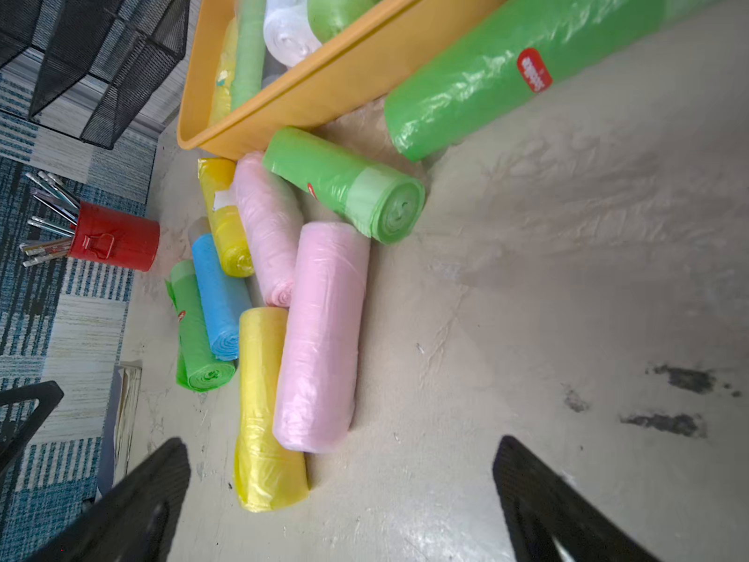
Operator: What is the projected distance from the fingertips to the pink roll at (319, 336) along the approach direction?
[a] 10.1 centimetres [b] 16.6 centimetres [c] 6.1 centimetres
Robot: [a]
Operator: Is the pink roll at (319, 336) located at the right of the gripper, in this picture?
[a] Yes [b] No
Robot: [b]
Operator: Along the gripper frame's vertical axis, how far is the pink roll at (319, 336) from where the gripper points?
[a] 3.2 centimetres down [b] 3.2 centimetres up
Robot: [a]
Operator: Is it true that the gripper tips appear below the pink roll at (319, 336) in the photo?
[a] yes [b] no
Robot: [a]
